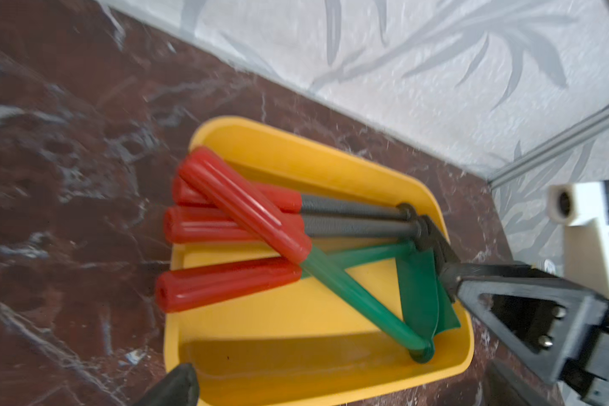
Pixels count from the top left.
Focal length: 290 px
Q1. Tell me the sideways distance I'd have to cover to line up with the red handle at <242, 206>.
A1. Taken left-right from the claw, the red handle at <242, 206> is located 2.8 inches left.

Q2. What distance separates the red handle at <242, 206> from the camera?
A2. Along the camera's viewing axis, the red handle at <242, 206> is 8.4 inches out.

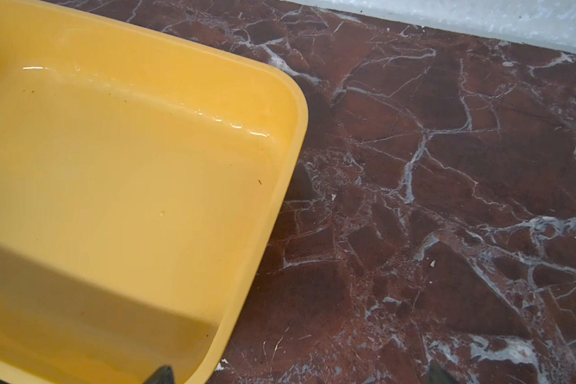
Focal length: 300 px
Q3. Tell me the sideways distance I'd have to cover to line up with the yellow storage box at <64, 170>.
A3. Taken left-right from the claw, the yellow storage box at <64, 170> is located 8.9 inches left.

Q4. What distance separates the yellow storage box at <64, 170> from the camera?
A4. Along the camera's viewing axis, the yellow storage box at <64, 170> is 11.4 inches out.

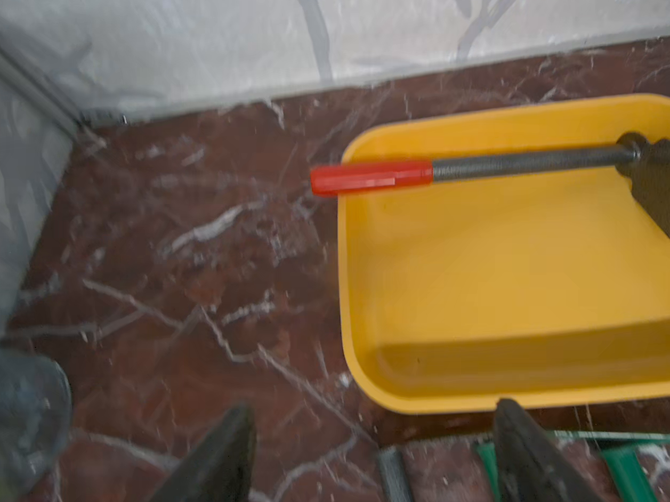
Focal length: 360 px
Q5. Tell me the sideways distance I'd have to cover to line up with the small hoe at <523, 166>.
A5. Taken left-right from the claw, the small hoe at <523, 166> is located 5.8 inches right.

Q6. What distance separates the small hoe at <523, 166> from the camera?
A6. Along the camera's viewing axis, the small hoe at <523, 166> is 13.9 inches out.

